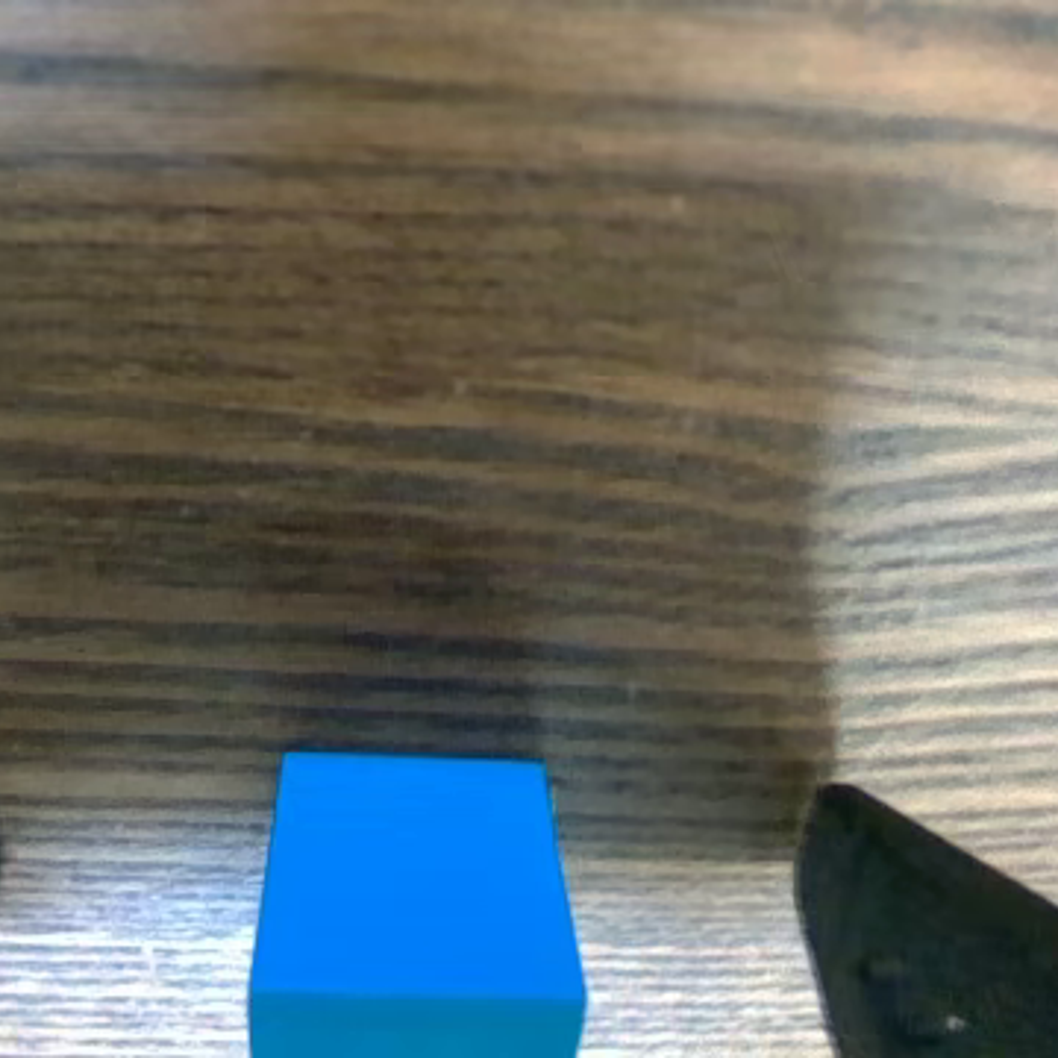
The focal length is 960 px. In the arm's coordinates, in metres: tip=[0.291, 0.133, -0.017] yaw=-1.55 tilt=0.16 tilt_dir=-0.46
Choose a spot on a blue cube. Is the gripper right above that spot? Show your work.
Blue cube: pixel (415, 965)
Going straight down, the gripper lands at: (399, 823)
Gap right in the picture: about 0.001 m
Gap up in the picture: about 0.008 m (measured in the arm's xy plane; from this camera angle, the point appears below the landing spot)
Picture right, in the arm's axes = (cos(yaw), sin(yaw)) = (cos(-1.55), sin(-1.55)) = (0.021, -1.000)
Picture up, in the arm's axes = (-sin(yaw), cos(yaw)) = (1.000, 0.021)
Move = gap right * picture right + gap up * picture up = 0.001 * (0.021, -1.000) + 0.008 * (1.000, 0.021) = (0.008, -0.001) m
New position = tip + move = (0.291, 0.133) + (0.008, -0.001) = (0.299, 0.132) m
Distance to move = sqrt(0.008^2 + (-0.001)^2) = 0.008 m
Lined up (within 0.02 m)? 0.008 < 0.02, so yes
